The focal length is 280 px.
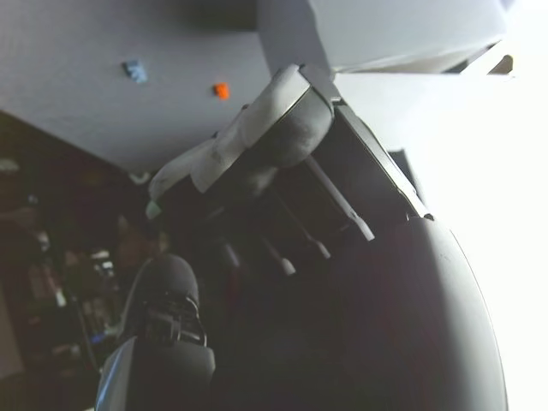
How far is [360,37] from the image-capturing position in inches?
7.02

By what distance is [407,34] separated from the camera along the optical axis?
0.599 feet

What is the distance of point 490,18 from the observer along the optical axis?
0.634 feet

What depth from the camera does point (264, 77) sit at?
18.63 inches

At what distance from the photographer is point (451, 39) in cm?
18.6
